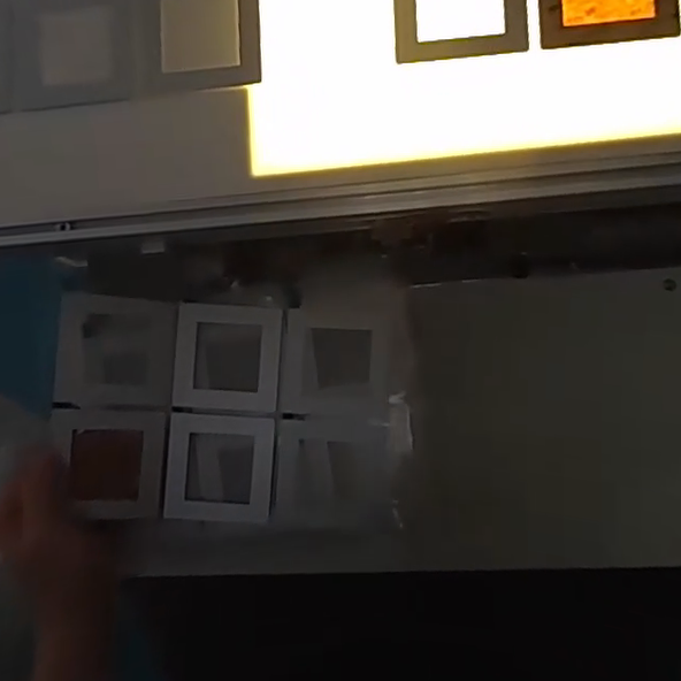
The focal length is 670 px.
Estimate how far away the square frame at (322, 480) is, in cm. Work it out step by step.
Opposite edges: (274, 473), (389, 473)
Actual size ≈ 8.9 cm
Size in the image = 389 - 274 = 115 px
Depth = focal length × actual size / size in the image = 670 × 8.9 / 115 = 51.9 cm
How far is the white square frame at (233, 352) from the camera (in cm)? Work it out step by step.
Opposite edges: (174, 359), (280, 358)
Actual size ≈ 8.3 cm
Size in the image = √((280 - 174)² + (359 - 358)²) = 106 px
Depth = focal length × actual size / size in the image = 670 × 8.3 / 106 = 52.5 cm
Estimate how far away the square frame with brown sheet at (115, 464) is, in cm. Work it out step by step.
Opposite edges: (51, 429), (166, 429)
Actual size ≈ 8.7 cm
Size in the image = 166 - 51 = 115 px
Depth = focal length × actual size / size in the image = 670 × 8.7 / 115 = 50.7 cm
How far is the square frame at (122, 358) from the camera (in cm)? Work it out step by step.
Opposite edges: (56, 350), (174, 350)
Actual size ≈ 9.0 cm
Size in the image = 174 - 56 = 118 px
Depth = focal length × actual size / size in the image = 670 × 9.0 / 118 = 51.1 cm
